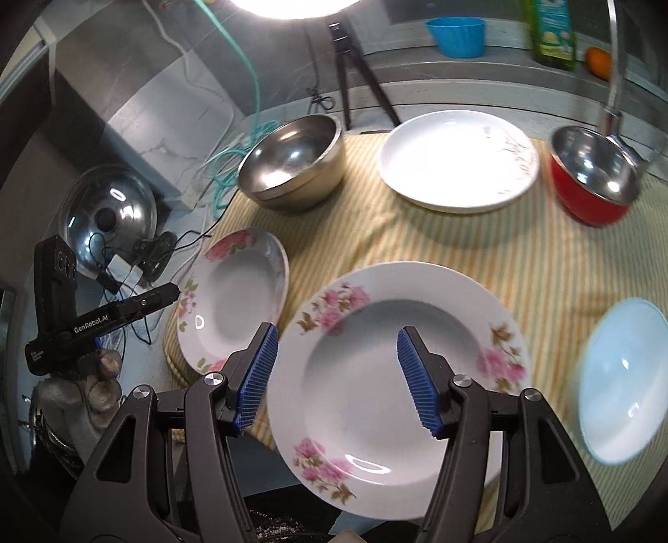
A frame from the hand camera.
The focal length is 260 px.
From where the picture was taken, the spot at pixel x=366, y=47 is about 16.1 inches away.
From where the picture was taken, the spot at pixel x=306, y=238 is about 11.3 inches away.
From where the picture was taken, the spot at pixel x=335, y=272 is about 9.7 inches away.
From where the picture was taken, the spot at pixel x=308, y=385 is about 7.4 inches away.
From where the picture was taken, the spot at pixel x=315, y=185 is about 10.1 inches away.
